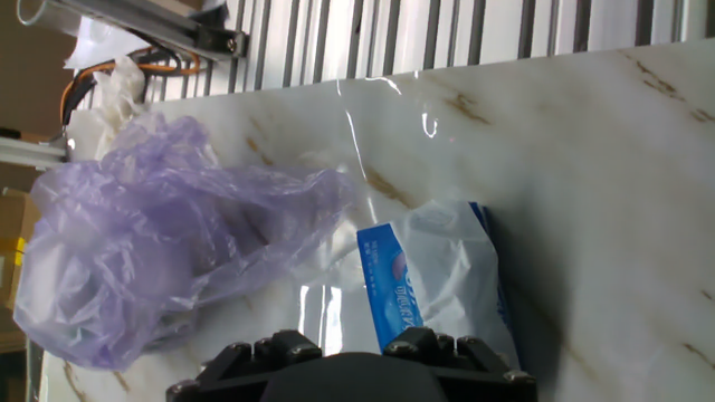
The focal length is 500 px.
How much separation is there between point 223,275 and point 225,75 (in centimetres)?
25.1

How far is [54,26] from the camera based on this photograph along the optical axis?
2.121 ft

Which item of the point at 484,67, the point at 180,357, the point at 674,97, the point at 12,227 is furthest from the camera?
the point at 12,227

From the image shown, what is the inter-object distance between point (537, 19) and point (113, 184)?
35.8 cm

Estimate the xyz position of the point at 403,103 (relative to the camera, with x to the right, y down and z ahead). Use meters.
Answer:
(0.037, -0.081, 0.436)

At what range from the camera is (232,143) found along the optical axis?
0.545m

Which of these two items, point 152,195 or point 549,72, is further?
point 152,195

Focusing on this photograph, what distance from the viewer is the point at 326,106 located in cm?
48.1

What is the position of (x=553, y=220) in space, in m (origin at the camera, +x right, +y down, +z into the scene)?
(0.137, 0.017, 0.361)

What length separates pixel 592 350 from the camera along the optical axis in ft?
1.114

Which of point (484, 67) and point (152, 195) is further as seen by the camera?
point (152, 195)

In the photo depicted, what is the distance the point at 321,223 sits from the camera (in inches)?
17.91

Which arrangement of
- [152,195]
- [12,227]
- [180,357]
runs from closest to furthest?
[152,195], [180,357], [12,227]

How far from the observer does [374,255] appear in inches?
15.12

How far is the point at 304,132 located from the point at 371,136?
0.257ft

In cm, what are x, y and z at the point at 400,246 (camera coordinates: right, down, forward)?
(2.9, 3.7, 37.2)

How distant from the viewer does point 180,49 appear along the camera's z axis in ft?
1.805

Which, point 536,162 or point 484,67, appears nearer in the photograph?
point 536,162

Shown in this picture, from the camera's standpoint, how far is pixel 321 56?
49.5cm

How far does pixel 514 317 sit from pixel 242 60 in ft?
1.260

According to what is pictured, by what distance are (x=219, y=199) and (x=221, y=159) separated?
91 millimetres

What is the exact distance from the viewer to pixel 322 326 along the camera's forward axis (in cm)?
45.9

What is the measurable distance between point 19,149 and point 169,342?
346mm
